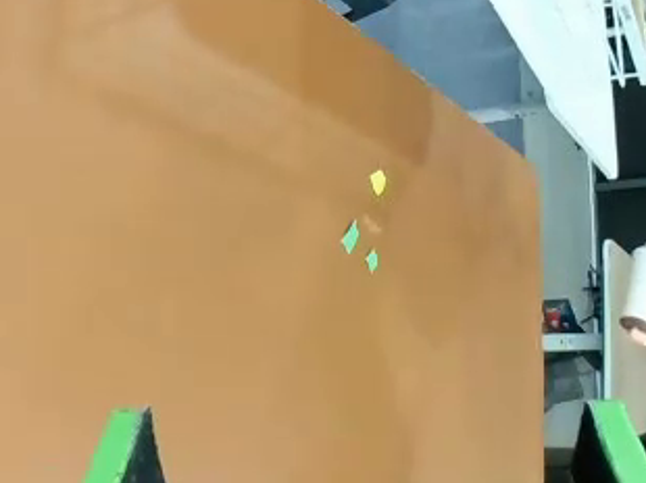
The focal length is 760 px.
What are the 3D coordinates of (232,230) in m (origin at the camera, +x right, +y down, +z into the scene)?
(-0.073, -0.009, 0.606)

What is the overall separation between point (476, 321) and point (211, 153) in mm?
558

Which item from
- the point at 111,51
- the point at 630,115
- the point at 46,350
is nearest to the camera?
the point at 46,350

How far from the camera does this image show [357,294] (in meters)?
0.767

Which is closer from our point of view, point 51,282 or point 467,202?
point 51,282

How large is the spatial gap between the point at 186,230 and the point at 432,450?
47.8 cm

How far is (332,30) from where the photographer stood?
765 millimetres

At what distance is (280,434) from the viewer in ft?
2.095

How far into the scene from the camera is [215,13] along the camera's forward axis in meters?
0.607

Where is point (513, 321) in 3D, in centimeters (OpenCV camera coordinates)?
(30.0, 12.8, 116.5)

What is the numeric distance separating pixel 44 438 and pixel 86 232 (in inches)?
5.36

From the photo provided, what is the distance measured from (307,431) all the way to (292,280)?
0.140m

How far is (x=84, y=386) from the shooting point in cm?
46.7

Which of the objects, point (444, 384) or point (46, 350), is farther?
point (444, 384)

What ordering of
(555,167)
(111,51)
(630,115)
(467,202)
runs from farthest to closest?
(630,115) > (555,167) > (467,202) > (111,51)

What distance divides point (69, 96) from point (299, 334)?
304 mm

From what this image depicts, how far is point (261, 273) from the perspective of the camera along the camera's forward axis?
63.7cm

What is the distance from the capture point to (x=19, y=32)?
17.34 inches

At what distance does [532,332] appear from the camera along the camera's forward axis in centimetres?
124.1

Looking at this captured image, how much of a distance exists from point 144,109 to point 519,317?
2.716 feet

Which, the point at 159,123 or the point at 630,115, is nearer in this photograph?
the point at 159,123

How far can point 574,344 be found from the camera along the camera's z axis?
6.723 ft

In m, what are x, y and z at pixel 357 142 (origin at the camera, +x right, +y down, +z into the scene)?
(0.036, -0.104, 0.790)
